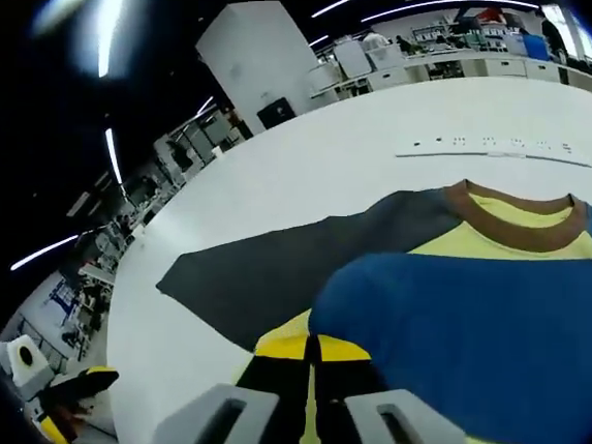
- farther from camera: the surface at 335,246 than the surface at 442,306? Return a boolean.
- True
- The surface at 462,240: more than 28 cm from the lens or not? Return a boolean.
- False
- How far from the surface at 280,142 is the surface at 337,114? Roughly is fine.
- That's roughly 21 cm.
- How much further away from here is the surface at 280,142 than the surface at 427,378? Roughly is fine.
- 62 cm behind.
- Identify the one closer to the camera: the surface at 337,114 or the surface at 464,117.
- The surface at 464,117 is closer to the camera.
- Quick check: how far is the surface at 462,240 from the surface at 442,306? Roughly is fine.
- Approximately 5 cm.
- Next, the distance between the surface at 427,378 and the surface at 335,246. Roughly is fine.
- Roughly 13 cm in a straight line.
